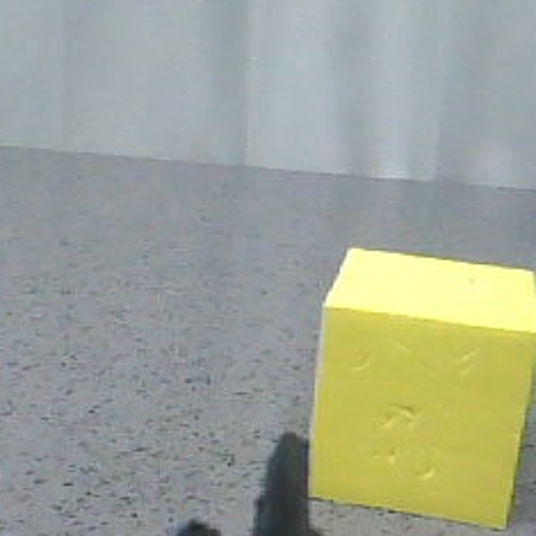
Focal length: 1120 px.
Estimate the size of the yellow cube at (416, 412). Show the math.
Physical size ~ 7.9 cm
Edges: (401, 509), (442, 261)
Apparent size = sqrt((442 - 401)**2 + (509 - 261)**2) = 251 px
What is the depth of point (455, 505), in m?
0.33
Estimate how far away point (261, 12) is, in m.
0.72
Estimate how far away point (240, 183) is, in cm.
70.9
